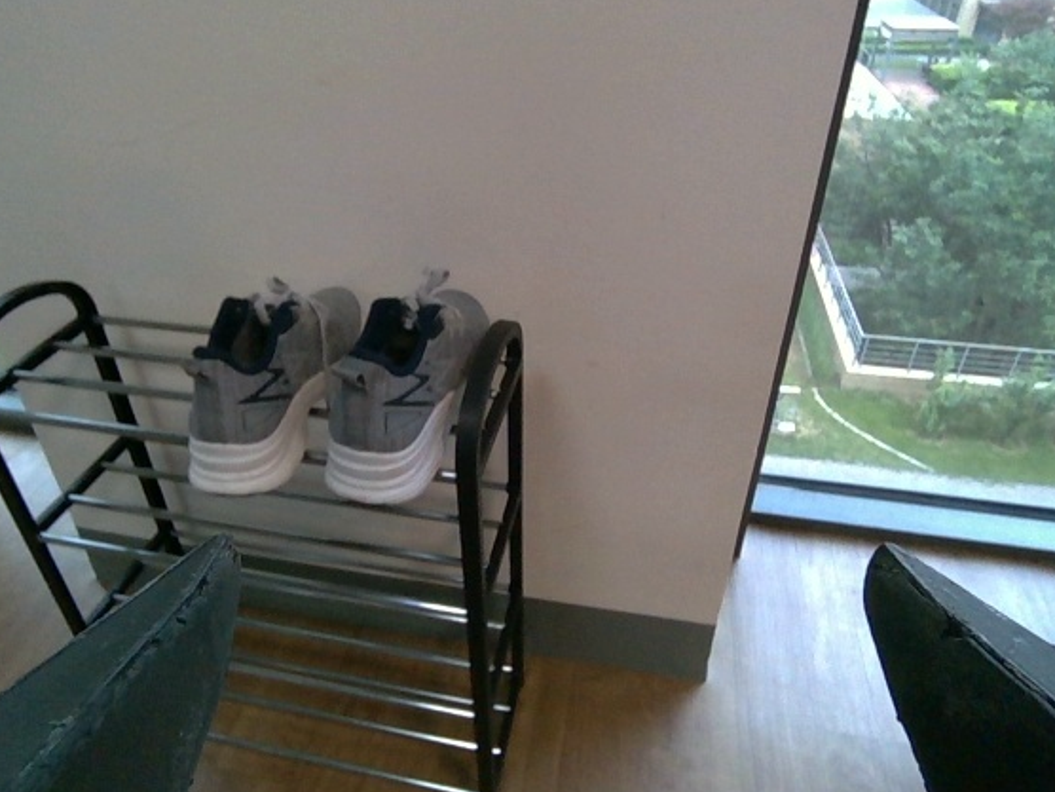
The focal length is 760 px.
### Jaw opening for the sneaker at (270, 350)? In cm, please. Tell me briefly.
The estimated width of the sneaker at (270, 350) is 9.4 centimeters.

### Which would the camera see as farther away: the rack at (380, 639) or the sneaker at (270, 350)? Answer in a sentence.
Out of the rack at (380, 639) and the sneaker at (270, 350), the one further from the camera is the rack.

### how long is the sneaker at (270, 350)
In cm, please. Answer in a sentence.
Measured along its longest side, the sneaker at (270, 350) is about 16.1 centimeters.

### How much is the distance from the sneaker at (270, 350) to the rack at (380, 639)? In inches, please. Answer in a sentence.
Between the sneaker at (270, 350) and the rack at (380, 639), the distance is 23.1 inches.

